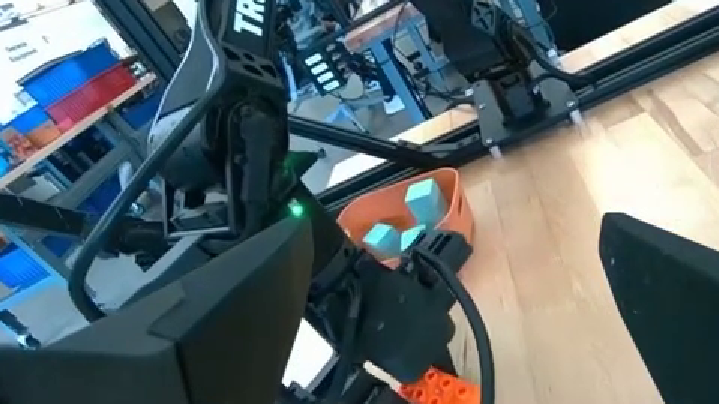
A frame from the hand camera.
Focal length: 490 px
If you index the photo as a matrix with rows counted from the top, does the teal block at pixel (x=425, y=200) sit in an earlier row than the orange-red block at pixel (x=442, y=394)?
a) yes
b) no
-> a
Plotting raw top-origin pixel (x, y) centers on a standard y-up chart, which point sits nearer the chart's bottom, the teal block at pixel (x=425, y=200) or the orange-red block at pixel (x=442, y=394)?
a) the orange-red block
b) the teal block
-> b
